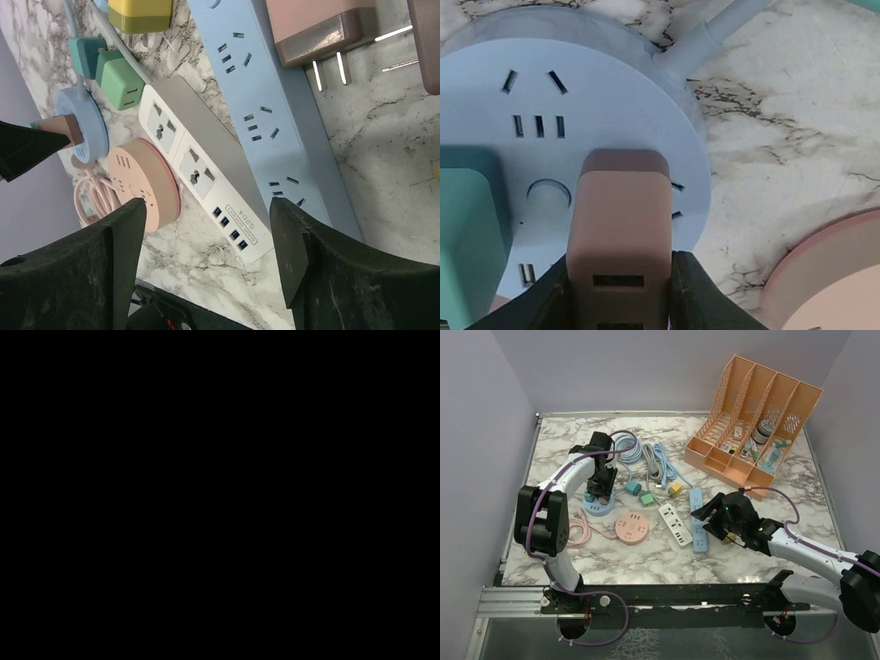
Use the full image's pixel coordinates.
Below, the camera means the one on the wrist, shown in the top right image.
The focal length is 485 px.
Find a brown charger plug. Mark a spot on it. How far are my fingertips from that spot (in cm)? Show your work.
Where the fingertips would meet: at (625, 261), depth ≈ 14.9 cm
Brown charger plug: at (620, 217), depth ≈ 12.4 cm
Forward = object depth - fingertip depth = 12.4 - 14.9 = -2.5 cm
Right of the fingertips ≈ 0.0 cm
Down from the fingertips ≈ -1.4 cm
Total distance = √(forward² + right² + down²) = √((-2.5)² + 0.0² + (-1.4)²) = 2.9 cm
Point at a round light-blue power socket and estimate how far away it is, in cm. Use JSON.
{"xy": [540, 95], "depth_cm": 13.8}
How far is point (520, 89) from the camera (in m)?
0.137
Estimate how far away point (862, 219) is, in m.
0.194
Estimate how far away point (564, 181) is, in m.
0.156
